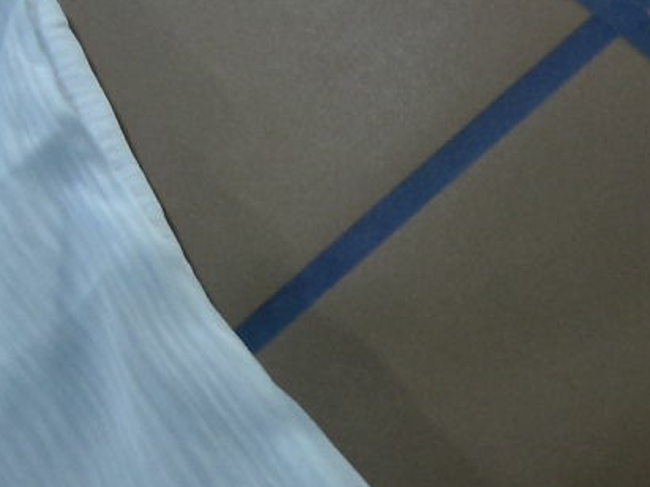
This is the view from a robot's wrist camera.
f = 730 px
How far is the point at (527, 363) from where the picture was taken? approximately 7.2 inches
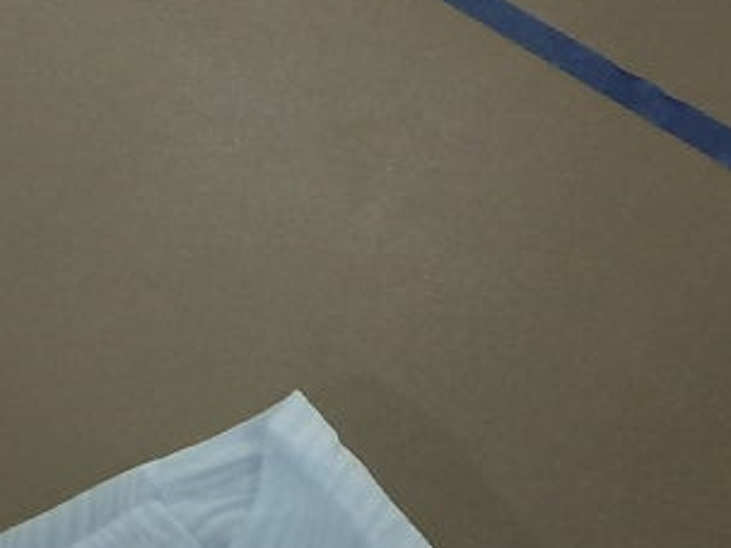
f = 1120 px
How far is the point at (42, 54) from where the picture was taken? approximately 14.4 inches
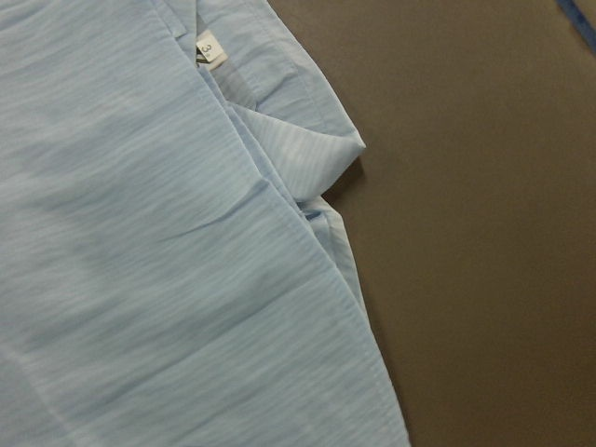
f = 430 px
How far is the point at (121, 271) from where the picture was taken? approximately 9.1 inches
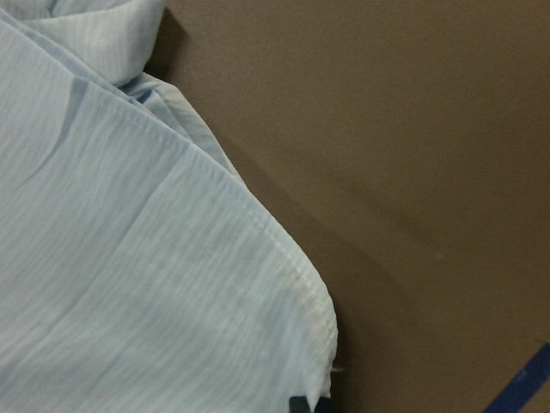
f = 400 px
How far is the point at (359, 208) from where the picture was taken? approximately 7.0 inches
